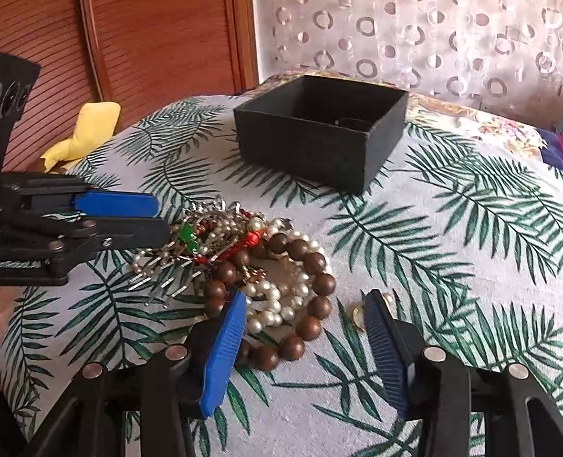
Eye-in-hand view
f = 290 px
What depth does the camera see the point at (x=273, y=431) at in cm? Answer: 11.5
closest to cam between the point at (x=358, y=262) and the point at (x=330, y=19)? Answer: point at (x=358, y=262)
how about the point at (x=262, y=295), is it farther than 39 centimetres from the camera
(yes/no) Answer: no
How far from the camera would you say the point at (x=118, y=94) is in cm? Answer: 80.6
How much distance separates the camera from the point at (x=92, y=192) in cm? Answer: 16.5
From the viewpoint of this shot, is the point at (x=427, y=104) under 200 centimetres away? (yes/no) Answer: yes
